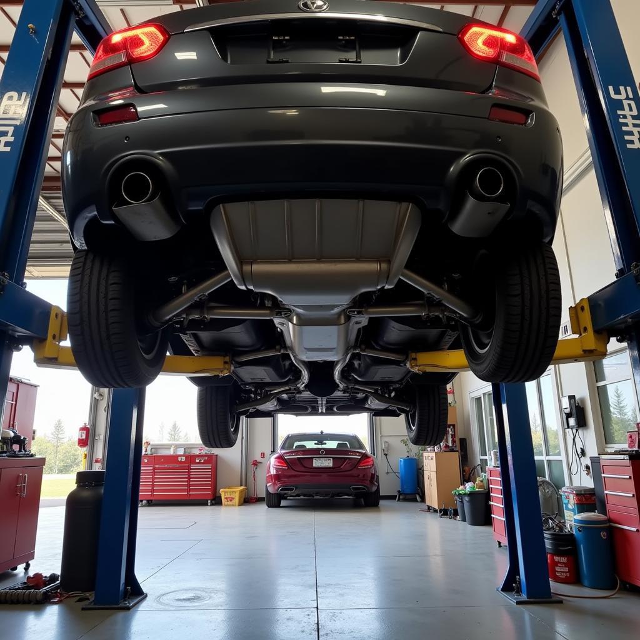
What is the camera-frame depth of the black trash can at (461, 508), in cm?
659.8
